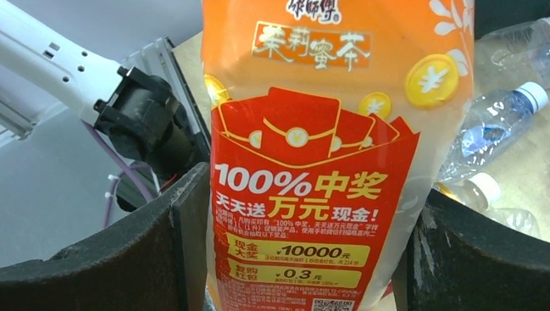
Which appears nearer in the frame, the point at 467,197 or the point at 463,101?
the point at 463,101

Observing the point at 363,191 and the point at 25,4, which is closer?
the point at 363,191

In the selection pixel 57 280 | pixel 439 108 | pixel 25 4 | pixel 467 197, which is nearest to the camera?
pixel 57 280

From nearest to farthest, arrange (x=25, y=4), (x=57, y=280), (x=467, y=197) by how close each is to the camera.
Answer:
(x=57, y=280) < (x=467, y=197) < (x=25, y=4)

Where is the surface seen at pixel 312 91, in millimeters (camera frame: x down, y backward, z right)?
(-14, -82, 8)

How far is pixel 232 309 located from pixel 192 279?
17 millimetres

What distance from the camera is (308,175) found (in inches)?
3.55

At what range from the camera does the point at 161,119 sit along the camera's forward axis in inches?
16.60

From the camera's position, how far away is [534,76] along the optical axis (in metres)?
0.400

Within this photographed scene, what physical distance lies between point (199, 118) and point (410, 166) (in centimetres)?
51.8

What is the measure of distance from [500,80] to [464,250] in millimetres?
424

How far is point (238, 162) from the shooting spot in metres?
0.091

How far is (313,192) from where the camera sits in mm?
93

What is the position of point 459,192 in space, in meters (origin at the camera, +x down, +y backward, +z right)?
(0.040, -0.382, 0.197)

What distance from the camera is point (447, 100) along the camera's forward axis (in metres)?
0.080

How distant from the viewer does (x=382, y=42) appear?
79mm

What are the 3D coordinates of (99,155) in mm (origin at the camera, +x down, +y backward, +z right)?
(1, -611, -286)

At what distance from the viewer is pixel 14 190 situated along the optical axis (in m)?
0.619

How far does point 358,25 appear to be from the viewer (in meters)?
0.079

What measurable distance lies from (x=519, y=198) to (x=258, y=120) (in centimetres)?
40.0

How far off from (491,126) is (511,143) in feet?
0.104

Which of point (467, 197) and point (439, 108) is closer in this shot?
point (439, 108)

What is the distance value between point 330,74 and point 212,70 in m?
0.027
